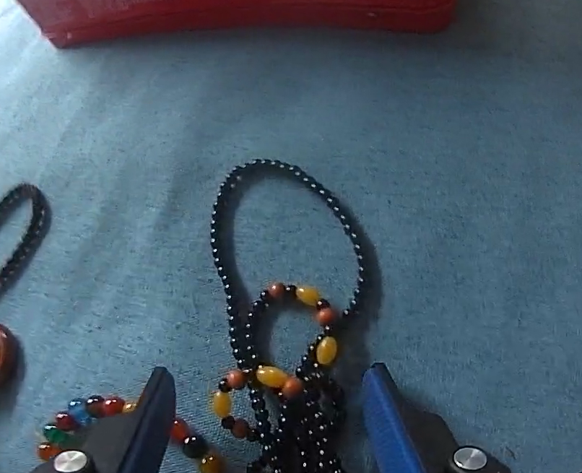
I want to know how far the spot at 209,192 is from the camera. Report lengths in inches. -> About 6 inches from the camera.
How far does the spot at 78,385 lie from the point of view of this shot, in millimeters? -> About 142 millimeters.
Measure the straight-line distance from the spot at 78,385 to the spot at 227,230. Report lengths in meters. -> approx 0.08 meters
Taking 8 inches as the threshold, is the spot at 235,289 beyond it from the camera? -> no
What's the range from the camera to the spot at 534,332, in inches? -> It's roughly 4 inches from the lens.
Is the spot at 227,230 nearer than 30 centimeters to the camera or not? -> yes
